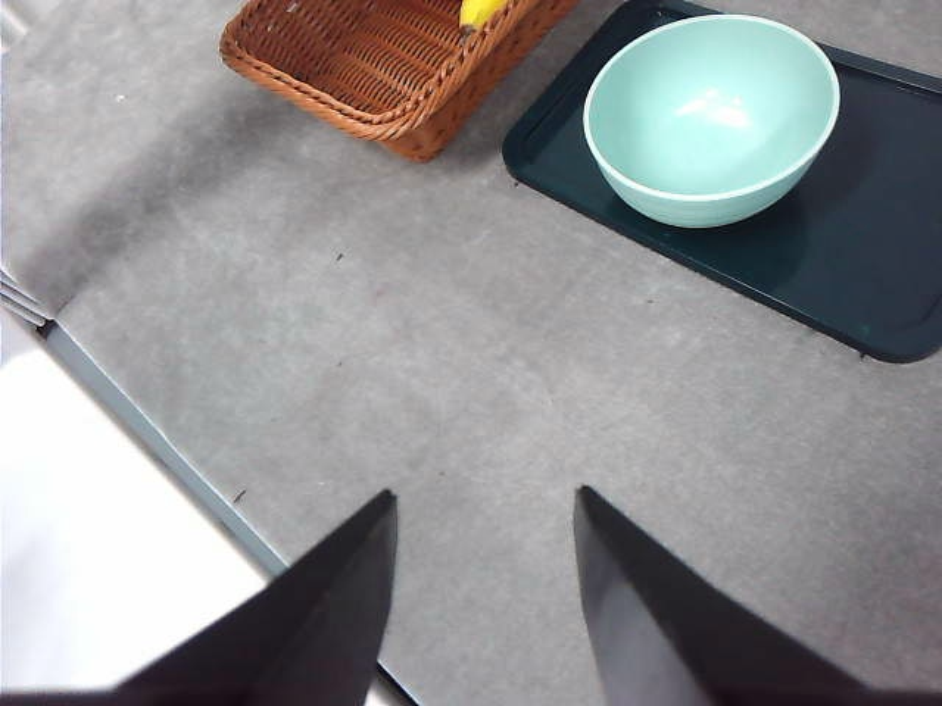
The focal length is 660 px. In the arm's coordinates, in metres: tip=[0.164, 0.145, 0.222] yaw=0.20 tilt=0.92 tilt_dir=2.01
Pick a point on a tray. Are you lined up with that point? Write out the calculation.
Tray: pixel (842, 256)
Where the gripper would land if lowered straight down: (618, 637)
Error right in the picture ≈ 0.128 m
Error up in the picture ≈ 0.173 m
Picture right, in the arm's axes = (cos(yaw), sin(yaw)) = (cos(0.20), sin(0.20)) = (0.980, 0.199)
Picture up, in the arm's axes = (-sin(yaw), cos(yaw)) = (-0.199, 0.980)
Move = error right × picture right + error up × picture up = 0.128 × (0.980, 0.199) + 0.173 × (-0.199, 0.980) = (0.091, 0.195) m
Goal = tip + move = (0.164, 0.145) + (0.091, 0.195) = (0.255, 0.340) m
Distance to move = √(0.091² + 0.195²) = 0.215 m
Lined up (within 0.02 m)? 0.215 ≥ 0.02, so no
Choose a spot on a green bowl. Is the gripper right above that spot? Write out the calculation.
Green bowl: pixel (711, 113)
Where the gripper would land if lowered straight down: (618, 637)
Error right in the picture ≈ 0.081 m
Error up in the picture ≈ 0.273 m
Picture right, in the arm's axes = (cos(yaw), sin(yaw)) = (cos(0.20), sin(0.20)) = (0.980, 0.199)
Picture up, in the arm's axes = (-sin(yaw), cos(yaw)) = (-0.199, 0.980)
Move = error right × picture right + error up × picture up = 0.081 × (0.980, 0.199) + 0.273 × (-0.199, 0.980) = (0.025, 0.284) m
Goal = tip + move = (0.164, 0.145) + (0.025, 0.284) = (0.189, 0.429) m
Distance to move = √(0.025² + 0.284²) = 0.285 m
Lined up (within 0.02 m)? 0.285 ≥ 0.02, so no
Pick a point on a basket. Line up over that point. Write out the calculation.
Basket: pixel (384, 69)
Where the gripper would land if lowered straight down: (618, 637)
Error right in the picture ≈ -0.127 m
Error up in the picture ≈ 0.378 m
Picture right, in the arm's axes = (cos(yaw), sin(yaw)) = (cos(0.20), sin(0.20)) = (0.980, 0.199)
Picture up, in the arm's axes = (-sin(yaw), cos(yaw)) = (-0.199, 0.980)
Move = error right × picture right + error up × picture up = -0.127 × (0.980, 0.199) + 0.378 × (-0.199, 0.980) = (-0.200, 0.345) m
Goal = tip + move = (0.164, 0.145) + (-0.200, 0.345) = (-0.036, 0.490) m
Distance to move = √((-0.200)² + 0.345²) = 0.399 m
Lined up already (within 0.02 m)? 0.399 ≥ 0.02, so no
